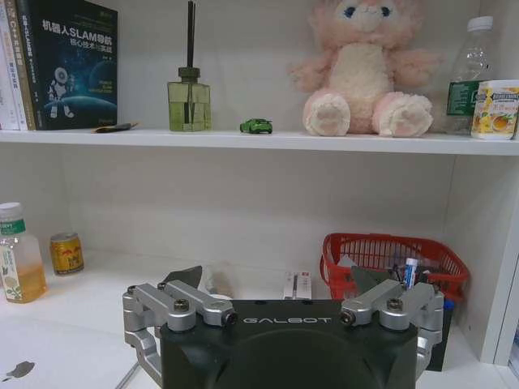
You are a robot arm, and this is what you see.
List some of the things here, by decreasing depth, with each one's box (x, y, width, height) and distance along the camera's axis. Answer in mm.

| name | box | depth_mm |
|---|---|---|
| gold drink can | [50, 233, 34, 42] | 748 |
| red plastic basket | [320, 233, 149, 68] | 722 |
| white box | [283, 271, 29, 29] | 684 |
| dark blue book | [17, 0, 101, 130] | 644 |
| clear plastic bottle | [0, 203, 46, 100] | 634 |
| green reed diffuser | [168, 1, 44, 131] | 587 |
| green toy car | [240, 119, 33, 16] | 526 |
| pink plush toy | [290, 0, 151, 137] | 526 |
| clear plastic bottle | [446, 16, 49, 119] | 501 |
| white yellow container | [472, 80, 47, 60] | 437 |

